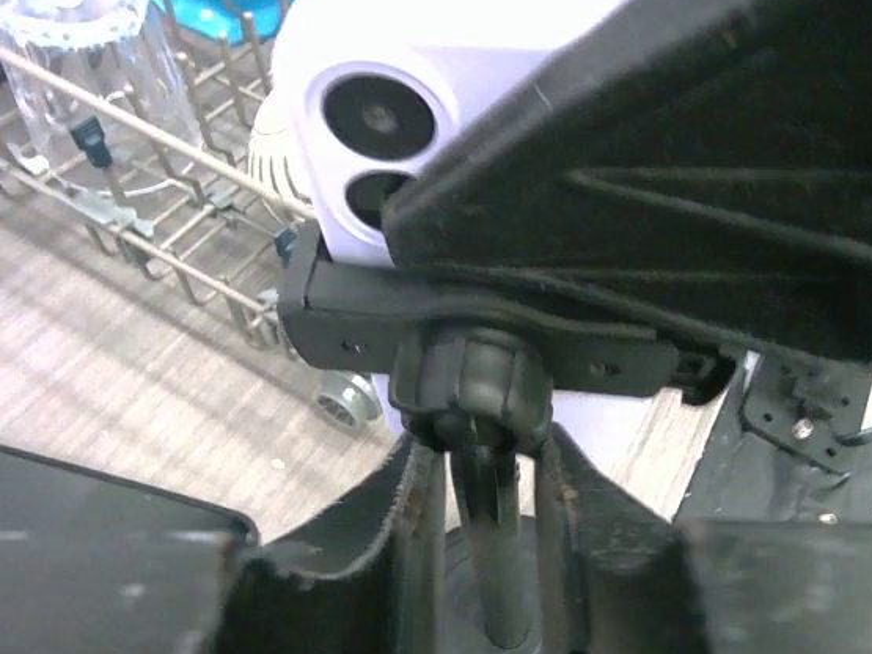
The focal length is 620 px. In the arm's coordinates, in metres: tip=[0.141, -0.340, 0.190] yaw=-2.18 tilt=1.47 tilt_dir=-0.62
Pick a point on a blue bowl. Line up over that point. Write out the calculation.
Blue bowl: pixel (205, 11)
Going straight down, the gripper lands at: (490, 435)
Gap right in the picture ~ -0.188 m
Gap up in the picture ~ 0.370 m
Picture right, in the arm's axes = (cos(yaw), sin(yaw)) = (cos(-2.18), sin(-2.18)) = (-0.572, -0.820)
Picture up, in the arm's axes = (-sin(yaw), cos(yaw)) = (0.820, -0.572)
Move = gap right * picture right + gap up * picture up = -0.188 * (-0.572, -0.820) + 0.370 * (0.820, -0.572) = (0.411, -0.057) m
New position = tip + move = (0.141, -0.340) + (0.411, -0.057) = (0.552, -0.397) m
Distance to move = sqrt(0.411**2 + (-0.057)**2) = 0.415 m
Already lined up (within 0.02 m)? 0.415 >= 0.02, so no
